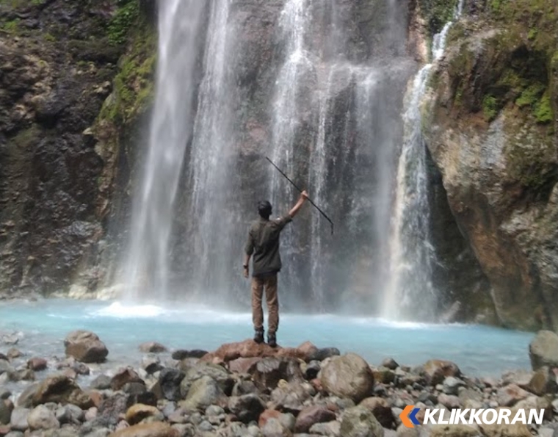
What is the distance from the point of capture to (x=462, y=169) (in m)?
11.5

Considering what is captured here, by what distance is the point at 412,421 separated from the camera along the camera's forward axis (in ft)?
17.1

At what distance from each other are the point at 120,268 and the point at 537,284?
33.3 ft

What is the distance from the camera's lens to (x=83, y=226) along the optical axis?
53.8 feet

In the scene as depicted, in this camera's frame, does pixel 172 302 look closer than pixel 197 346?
No

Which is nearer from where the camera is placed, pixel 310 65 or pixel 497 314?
pixel 497 314

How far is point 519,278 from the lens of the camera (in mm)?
11086

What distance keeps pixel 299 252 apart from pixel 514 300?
4828 millimetres

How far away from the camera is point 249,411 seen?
5.23 m

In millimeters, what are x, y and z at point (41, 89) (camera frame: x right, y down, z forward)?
(-6558, -3568, 16906)

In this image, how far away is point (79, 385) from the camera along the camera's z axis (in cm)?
624

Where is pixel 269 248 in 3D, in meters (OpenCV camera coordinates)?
(-0.11, 0.35, 7.15)

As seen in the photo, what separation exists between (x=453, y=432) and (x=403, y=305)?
836 centimetres

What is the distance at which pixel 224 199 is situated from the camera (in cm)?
1517

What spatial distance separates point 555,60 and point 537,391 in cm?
676

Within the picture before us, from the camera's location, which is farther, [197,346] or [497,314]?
[497,314]

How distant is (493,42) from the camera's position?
11.9 metres

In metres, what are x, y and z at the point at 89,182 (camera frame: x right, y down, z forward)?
(-5.17, -0.98, 16.67)

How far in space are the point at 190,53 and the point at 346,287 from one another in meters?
8.29

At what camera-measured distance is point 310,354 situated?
7.11 m

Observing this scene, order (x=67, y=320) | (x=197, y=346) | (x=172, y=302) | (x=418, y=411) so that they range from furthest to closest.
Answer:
(x=172, y=302)
(x=67, y=320)
(x=197, y=346)
(x=418, y=411)

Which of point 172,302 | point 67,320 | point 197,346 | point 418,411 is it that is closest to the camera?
point 418,411

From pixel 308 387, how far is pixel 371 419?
44.5 inches
